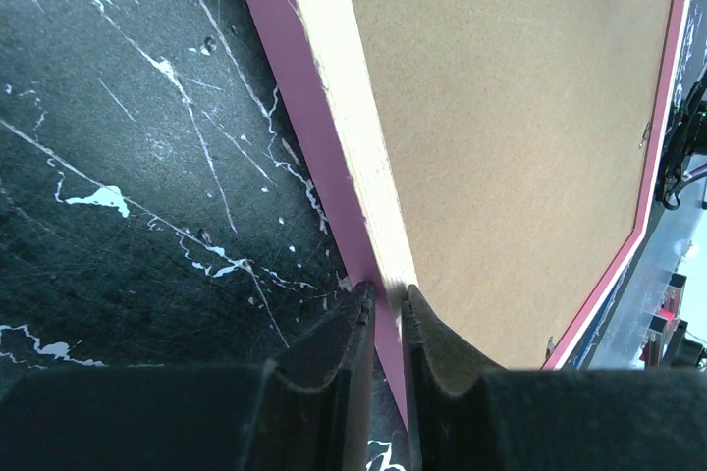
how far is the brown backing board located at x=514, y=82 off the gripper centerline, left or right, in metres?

right by 0.055 m

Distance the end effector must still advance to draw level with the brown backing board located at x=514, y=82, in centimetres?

8.6 cm

